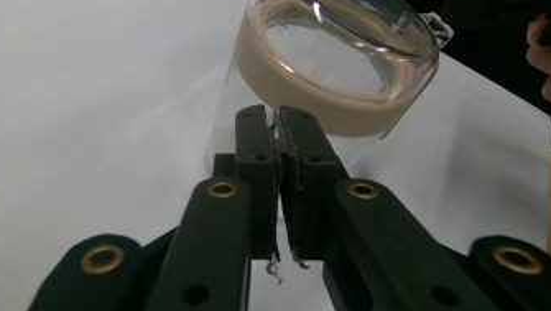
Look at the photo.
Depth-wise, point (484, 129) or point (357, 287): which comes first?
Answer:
point (357, 287)
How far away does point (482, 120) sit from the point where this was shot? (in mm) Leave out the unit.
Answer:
328
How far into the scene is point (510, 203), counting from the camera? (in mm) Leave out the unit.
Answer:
273
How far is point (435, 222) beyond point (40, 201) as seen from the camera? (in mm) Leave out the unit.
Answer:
74
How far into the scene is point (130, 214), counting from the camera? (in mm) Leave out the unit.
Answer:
175
